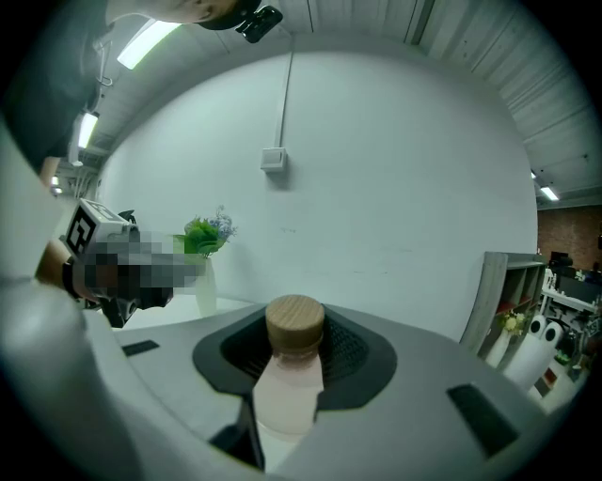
**Question:** As seen in the photo, which lies farther from the camera: the point at (204, 123) or the point at (409, 319)?
**Answer:** the point at (204, 123)

**Question:** What depth does the camera see the point at (319, 166) at?
**Answer:** 0.501 m

**Question:** Find the distance between the point at (252, 279) and the camera.
**Answer:** 0.553 m

**Question:** how far between the point at (372, 114) and the point at (409, 319)
**Answer:** 0.887 m

**Question:** Checking: how far is the point at (320, 161) from the point at (363, 123)?
**Answer:** 0.260 m

**Question:** How far does the camera sit from the point at (320, 161)?
**Answer:** 0.500 m

**Question:** Range to the point at (363, 123)?
**Answer:** 0.464 m

**Question:** How much distance separates the camera from the point at (372, 114)?
**Answer:** 0.454 m

